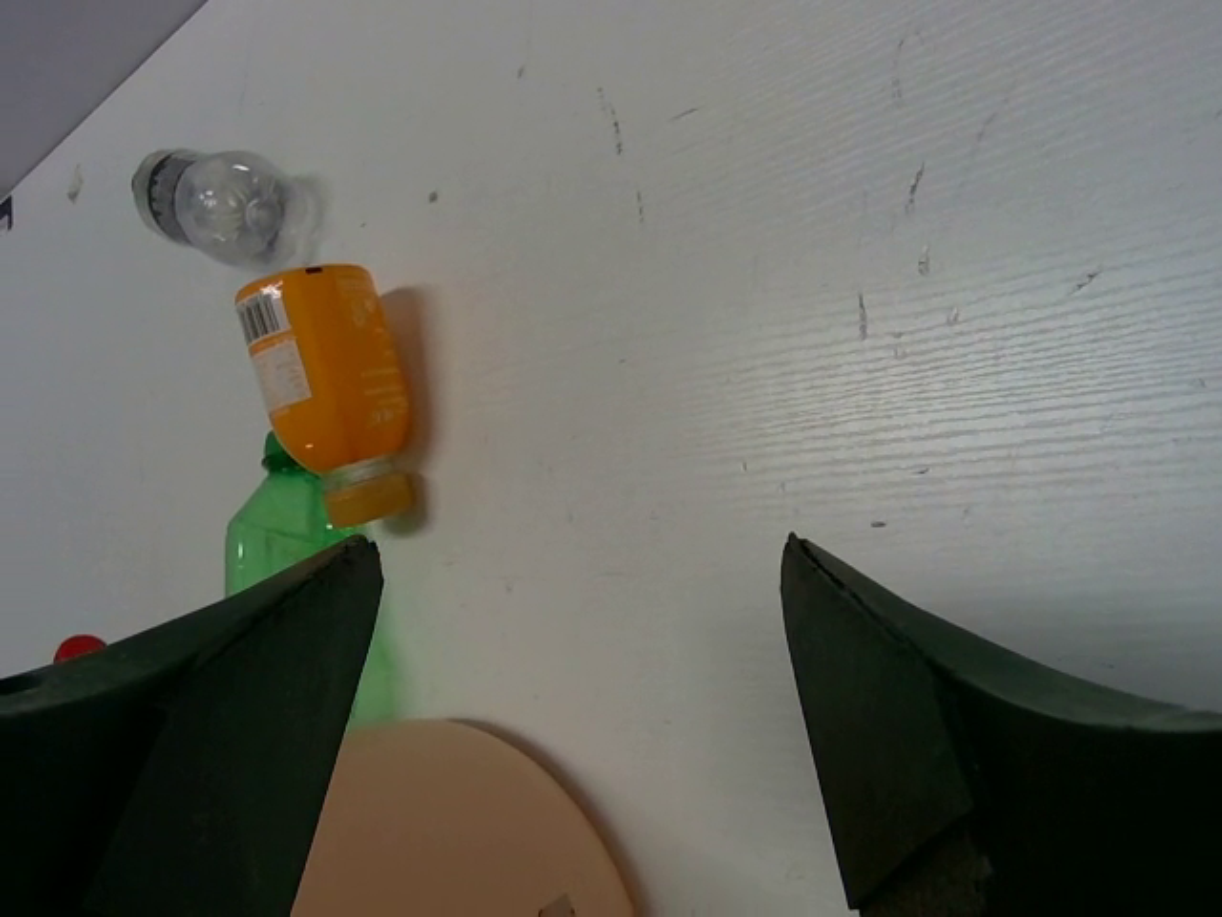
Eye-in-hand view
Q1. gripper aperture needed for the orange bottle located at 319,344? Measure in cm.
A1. 6.2

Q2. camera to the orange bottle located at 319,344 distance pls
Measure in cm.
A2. 33.3

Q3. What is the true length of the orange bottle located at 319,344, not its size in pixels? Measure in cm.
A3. 11.8

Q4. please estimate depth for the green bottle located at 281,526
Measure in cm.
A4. 38.5

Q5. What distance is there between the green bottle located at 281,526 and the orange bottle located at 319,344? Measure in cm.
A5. 10.8

